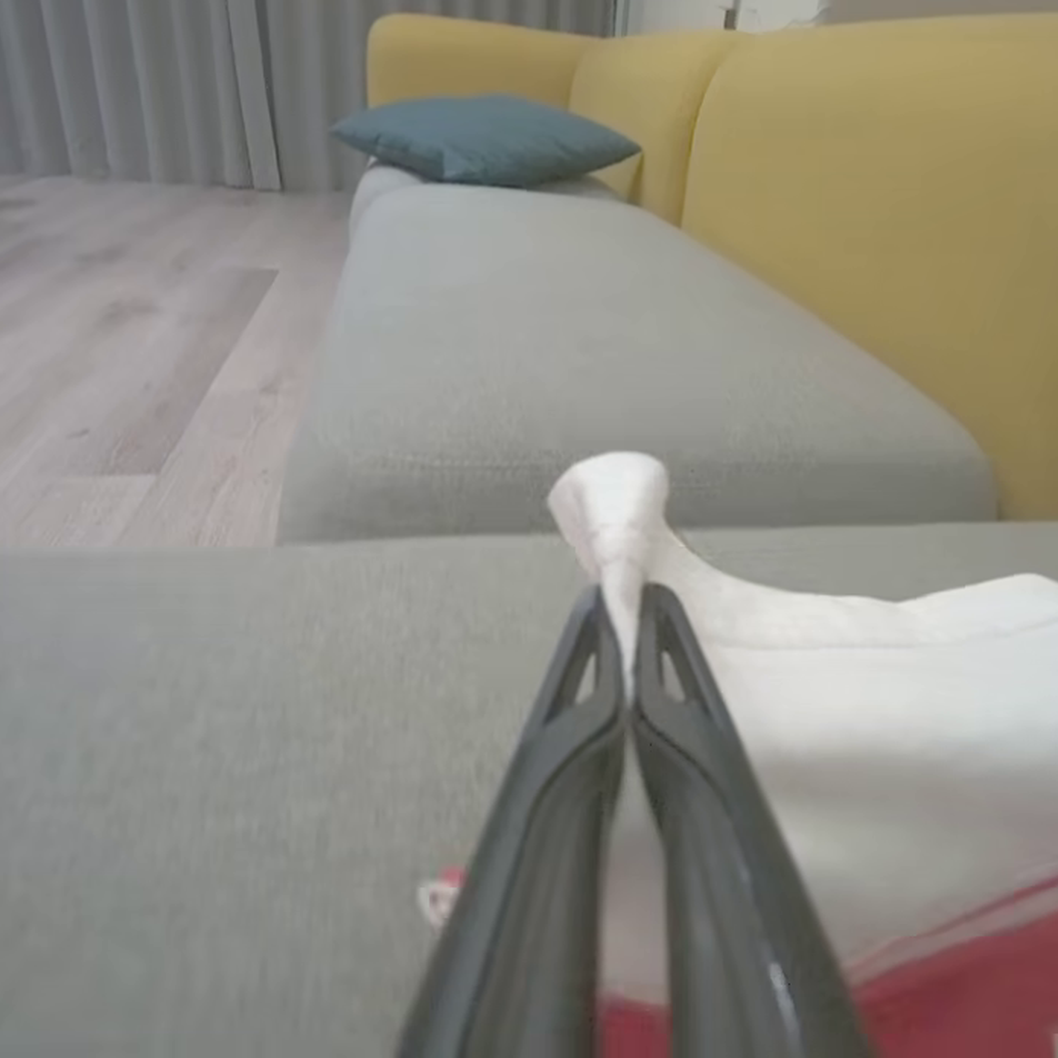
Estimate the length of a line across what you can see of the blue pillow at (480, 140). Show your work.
Real size ≈ 61.4 cm
Opposite edges: (341, 140), (630, 140)
Apparent size = 630 - 341 = 289 px
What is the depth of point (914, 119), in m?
0.782
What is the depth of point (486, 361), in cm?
57.1
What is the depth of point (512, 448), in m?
0.501
